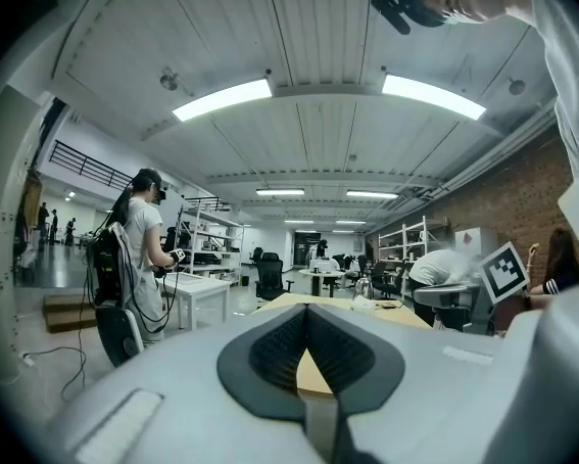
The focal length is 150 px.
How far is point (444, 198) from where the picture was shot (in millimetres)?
2488

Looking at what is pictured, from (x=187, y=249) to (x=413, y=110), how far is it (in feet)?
14.527

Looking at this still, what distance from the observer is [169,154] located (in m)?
2.499

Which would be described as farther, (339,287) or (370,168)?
(339,287)

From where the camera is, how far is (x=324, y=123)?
1805mm

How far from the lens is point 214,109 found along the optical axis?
128.4cm

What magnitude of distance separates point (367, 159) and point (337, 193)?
65.21 inches

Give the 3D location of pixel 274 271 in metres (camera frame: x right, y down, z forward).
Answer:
(-0.289, 0.732, 2.809)

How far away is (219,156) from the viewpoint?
9.094ft

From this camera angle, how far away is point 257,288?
2523mm

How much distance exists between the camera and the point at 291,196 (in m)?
4.631

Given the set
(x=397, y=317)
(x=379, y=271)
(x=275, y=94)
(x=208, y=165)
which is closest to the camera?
(x=397, y=317)

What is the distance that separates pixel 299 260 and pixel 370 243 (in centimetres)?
265.1

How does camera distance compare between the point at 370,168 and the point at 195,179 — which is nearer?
the point at 370,168

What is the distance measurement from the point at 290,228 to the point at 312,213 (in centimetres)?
96.4

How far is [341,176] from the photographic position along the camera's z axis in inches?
116.90

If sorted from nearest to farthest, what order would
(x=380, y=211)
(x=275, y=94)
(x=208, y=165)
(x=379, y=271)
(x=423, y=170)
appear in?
(x=275, y=94)
(x=423, y=170)
(x=208, y=165)
(x=379, y=271)
(x=380, y=211)

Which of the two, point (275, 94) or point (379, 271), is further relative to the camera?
point (379, 271)

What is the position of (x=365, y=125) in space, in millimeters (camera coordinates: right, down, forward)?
(1017, -1479, 1701)

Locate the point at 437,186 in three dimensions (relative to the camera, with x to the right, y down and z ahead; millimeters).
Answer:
(3261, -1010, 2447)

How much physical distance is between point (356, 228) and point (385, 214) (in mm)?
1102

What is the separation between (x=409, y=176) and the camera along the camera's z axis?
8.653 ft

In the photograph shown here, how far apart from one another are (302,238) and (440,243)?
4315 mm
